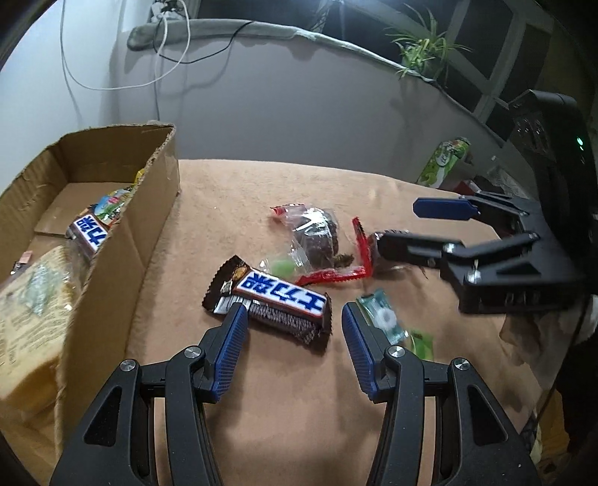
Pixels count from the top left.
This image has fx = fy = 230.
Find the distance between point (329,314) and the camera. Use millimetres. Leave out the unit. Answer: 145
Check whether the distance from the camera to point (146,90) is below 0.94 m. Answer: yep
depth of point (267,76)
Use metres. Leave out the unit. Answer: 0.462
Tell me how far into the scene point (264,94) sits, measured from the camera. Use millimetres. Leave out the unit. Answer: 501
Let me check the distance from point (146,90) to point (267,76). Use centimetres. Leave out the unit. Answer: 32.6
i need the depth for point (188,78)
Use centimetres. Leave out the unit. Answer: 41.5
